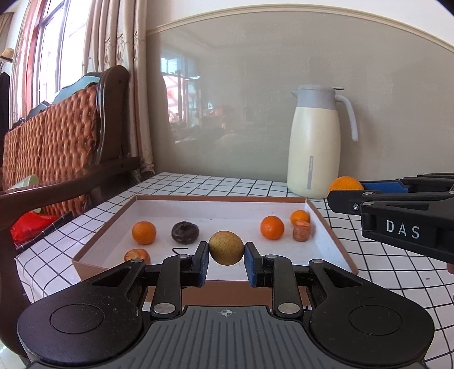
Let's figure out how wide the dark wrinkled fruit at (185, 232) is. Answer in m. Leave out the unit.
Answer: 0.042
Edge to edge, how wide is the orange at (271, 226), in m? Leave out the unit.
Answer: 0.039
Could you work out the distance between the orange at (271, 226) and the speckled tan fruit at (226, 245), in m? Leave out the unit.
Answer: 0.197
